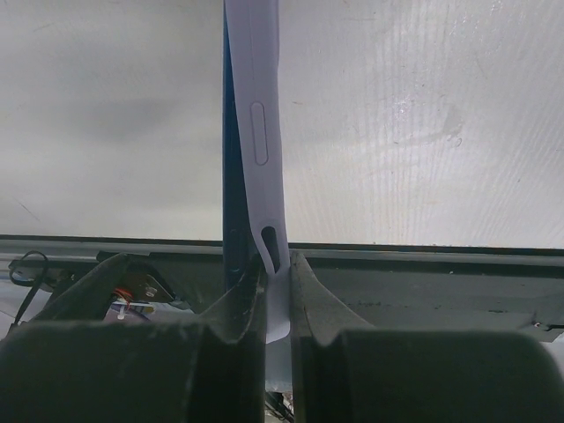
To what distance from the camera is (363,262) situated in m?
0.297

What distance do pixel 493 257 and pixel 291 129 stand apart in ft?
0.640

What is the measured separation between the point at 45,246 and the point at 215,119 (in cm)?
28.8

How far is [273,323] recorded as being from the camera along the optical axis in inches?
4.84

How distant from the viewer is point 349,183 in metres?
0.225

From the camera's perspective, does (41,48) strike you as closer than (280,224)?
No

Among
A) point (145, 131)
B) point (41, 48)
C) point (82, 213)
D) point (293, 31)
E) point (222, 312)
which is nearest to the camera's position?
point (222, 312)

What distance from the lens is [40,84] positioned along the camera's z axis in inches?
7.76

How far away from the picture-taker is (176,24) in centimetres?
16.0

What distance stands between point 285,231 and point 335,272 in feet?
0.675

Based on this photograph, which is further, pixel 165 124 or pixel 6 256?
pixel 6 256

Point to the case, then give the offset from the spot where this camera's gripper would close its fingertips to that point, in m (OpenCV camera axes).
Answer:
(262, 115), offset (-0.004, -0.046, -0.050)

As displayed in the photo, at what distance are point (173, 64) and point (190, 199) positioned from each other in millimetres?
109

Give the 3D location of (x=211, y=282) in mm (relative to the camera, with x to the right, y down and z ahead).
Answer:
(-74, 73, 359)

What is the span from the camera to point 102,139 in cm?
22.5

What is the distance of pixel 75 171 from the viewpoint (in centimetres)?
25.6

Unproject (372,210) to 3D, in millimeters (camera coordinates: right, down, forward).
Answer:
(64, -2, 243)

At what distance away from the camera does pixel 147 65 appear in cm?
17.8
